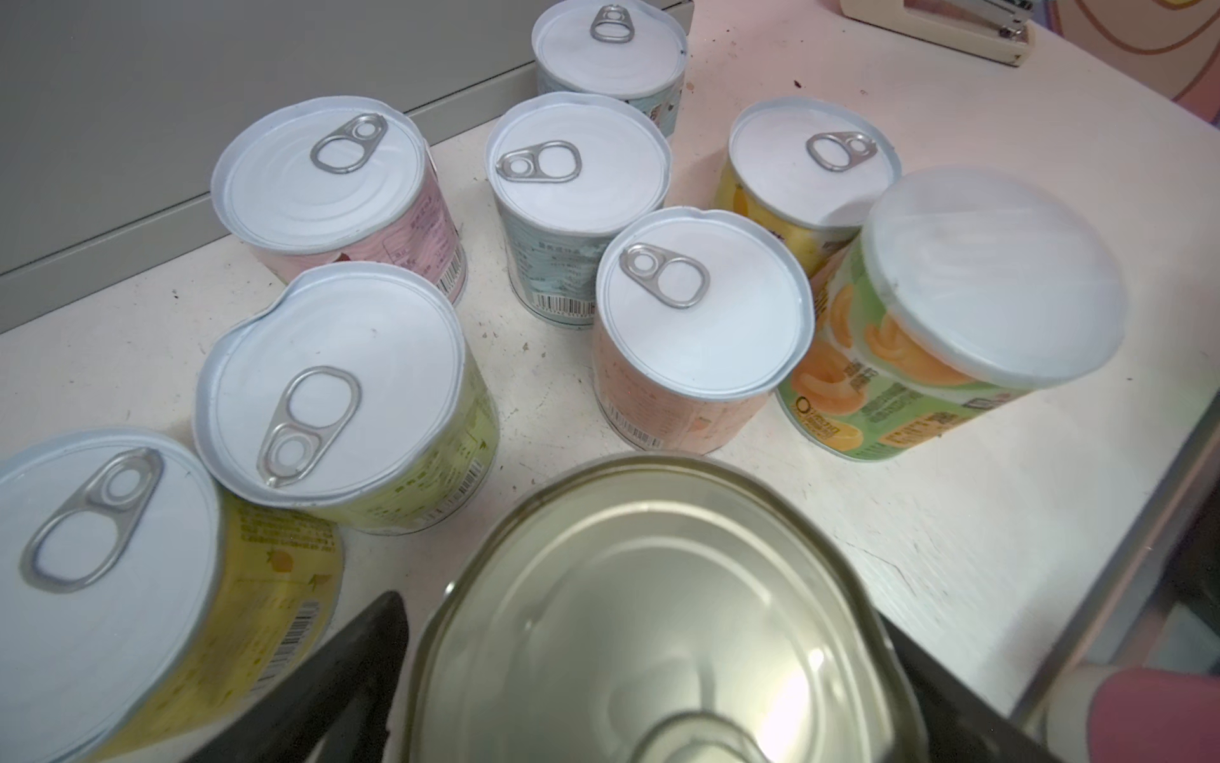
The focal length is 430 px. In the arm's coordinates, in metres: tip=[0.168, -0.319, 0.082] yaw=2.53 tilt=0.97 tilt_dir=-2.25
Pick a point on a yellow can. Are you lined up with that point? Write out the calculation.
Yellow can: at (171, 589)
Where the gripper would land if lowered straight down: (610, 621)
Offset right in the picture: about -0.104 m
Offset up in the picture: about 0.008 m
Picture right, in the arm's axes = (cos(yaw), sin(yaw)) = (cos(2.53), sin(2.53)) = (-0.819, 0.574)
Picture up, in the arm's axes = (-sin(yaw), cos(yaw)) = (-0.574, -0.819)
Move = offset right * picture right + offset up * picture up = -0.104 * (-0.819, 0.574) + 0.008 * (-0.574, -0.819) = (0.081, -0.066) m
Target = tip + move = (0.168, -0.319) + (0.081, -0.066) = (0.249, -0.385) m
Length of the move = sqrt(0.081^2 + (-0.066)^2) = 0.104 m
Lined up (within 0.02 m)? 0.104 >= 0.02, so no
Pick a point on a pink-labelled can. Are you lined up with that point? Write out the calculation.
Pink-labelled can: at (324, 178)
Where the gripper would land if lowered straight down: (610, 621)
Offset right in the picture: about -0.104 m
Offset up in the picture: about 0.137 m
Picture right, in the arm's axes = (cos(yaw), sin(yaw)) = (cos(2.53), sin(2.53)) = (-0.819, 0.574)
Picture up, in the arm's axes = (-sin(yaw), cos(yaw)) = (-0.574, -0.819)
Move = offset right * picture right + offset up * picture up = -0.104 * (-0.819, 0.574) + 0.137 * (-0.574, -0.819) = (0.007, -0.172) m
Target = tip + move = (0.168, -0.319) + (0.007, -0.172) = (0.175, -0.491) m
Length of the move = sqrt(0.007^2 + (-0.172)^2) = 0.172 m
Lined up (within 0.02 m)? 0.172 >= 0.02, so no
